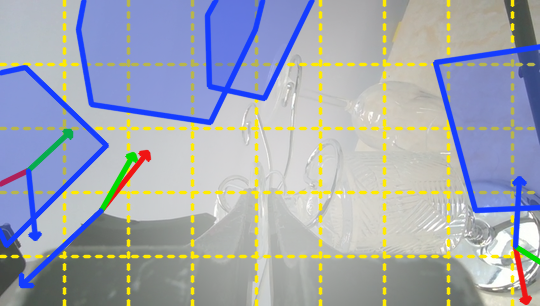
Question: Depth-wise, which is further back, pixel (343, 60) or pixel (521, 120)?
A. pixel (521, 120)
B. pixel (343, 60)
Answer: B. pixel (343, 60)

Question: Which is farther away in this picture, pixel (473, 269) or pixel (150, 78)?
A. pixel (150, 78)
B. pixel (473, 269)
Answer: A. pixel (150, 78)

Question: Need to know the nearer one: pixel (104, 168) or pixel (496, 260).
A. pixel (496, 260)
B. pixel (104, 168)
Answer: A. pixel (496, 260)

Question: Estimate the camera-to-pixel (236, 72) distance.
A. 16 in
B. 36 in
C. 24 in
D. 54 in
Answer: C. 24 in

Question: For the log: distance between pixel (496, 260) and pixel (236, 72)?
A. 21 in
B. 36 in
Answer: A. 21 in

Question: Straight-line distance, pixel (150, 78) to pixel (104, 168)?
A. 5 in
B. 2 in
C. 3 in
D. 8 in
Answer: D. 8 in

